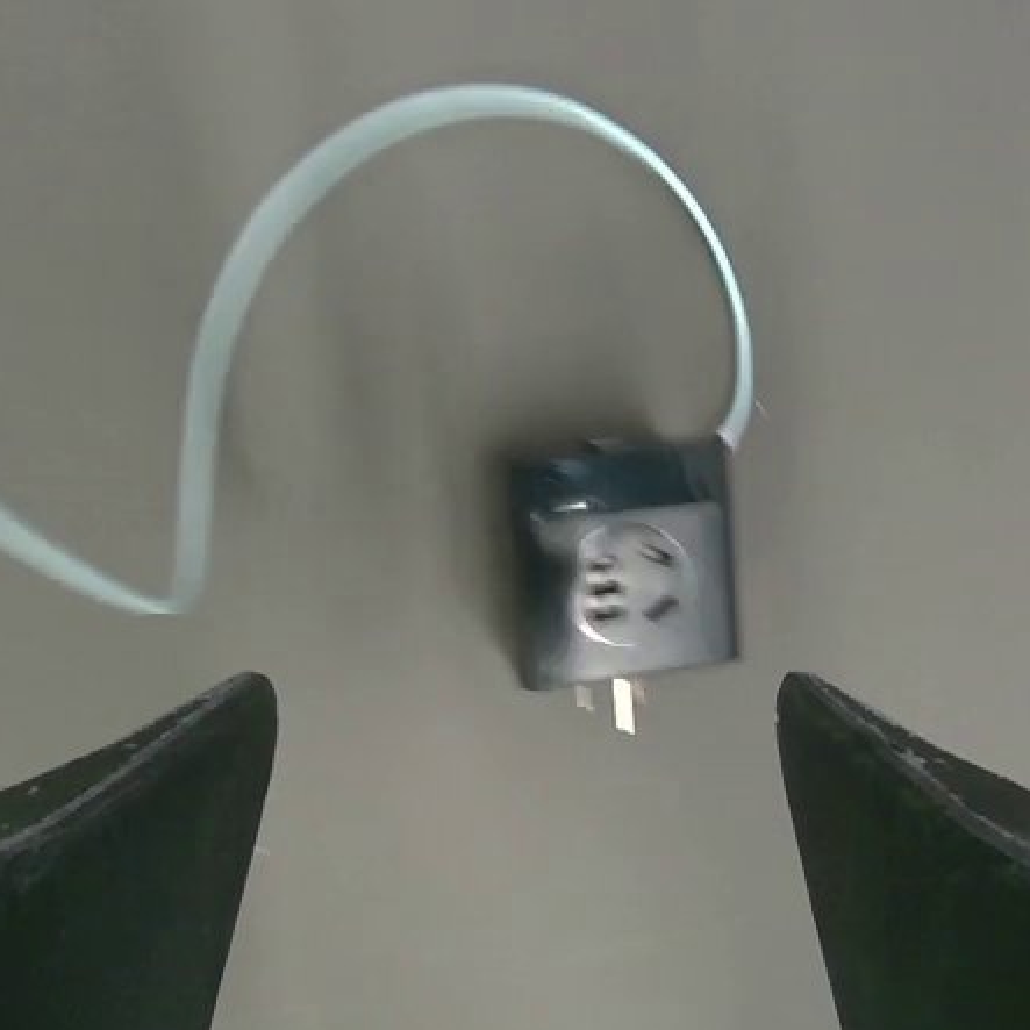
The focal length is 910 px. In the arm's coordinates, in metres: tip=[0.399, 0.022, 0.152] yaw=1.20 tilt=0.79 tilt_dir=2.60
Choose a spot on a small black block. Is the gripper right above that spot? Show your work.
Small black block: pixel (626, 573)
Spot straight below the gripper: (455, 588)
Gap right in the image ≈ 0.040 m
Gap up in the image ≈ 0.010 m
Image right, in the arm's axes = (cos(yaw), sin(yaw)) = (cos(1.20), sin(1.20)) = (0.362, 0.932)
Image up, in the arm's axes = (-sin(yaw), cos(yaw)) = (-0.932, 0.362)
Move = gap right × image right + gap up × image up = 0.040 × (0.362, 0.932) + 0.010 × (-0.932, 0.362) = (0.005, 0.041) m
New position = tip + move = (0.399, 0.022) + (0.005, 0.041) = (0.404, 0.063) m
Length of the move = √(0.005² + 0.041²) = 0.041 m
Lined up (within 0.02 m)? 0.041 ≥ 0.02, so no
